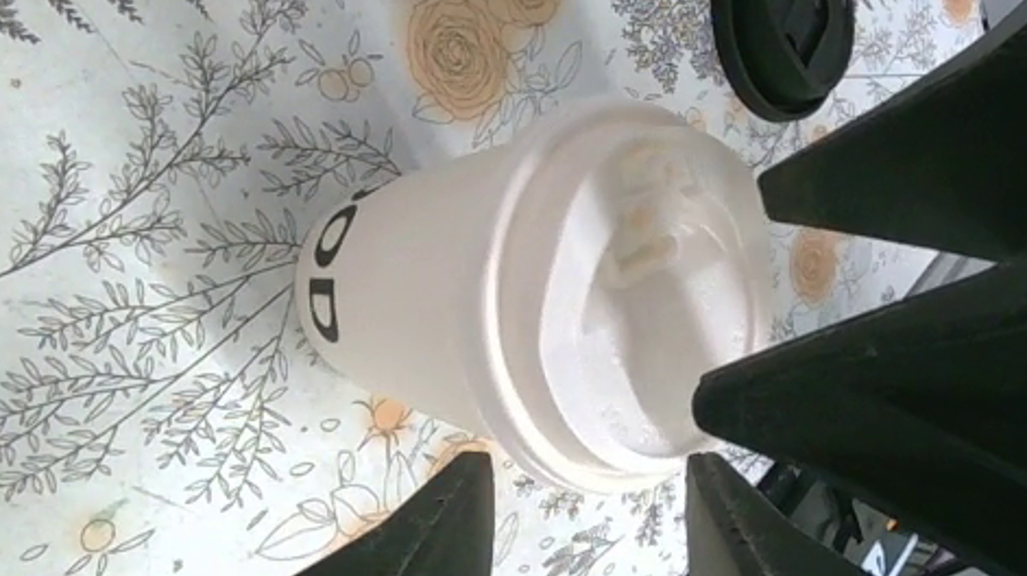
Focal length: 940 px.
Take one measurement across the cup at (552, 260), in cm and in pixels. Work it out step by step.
Actual span ~ 8.2 cm
Opposite edges: (463, 427), (638, 103)
Apparent span = sqrt((638 - 463)**2 + (427 - 103)**2) = 368 px
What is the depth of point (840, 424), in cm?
18.4
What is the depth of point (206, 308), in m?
0.26
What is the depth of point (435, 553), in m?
0.10
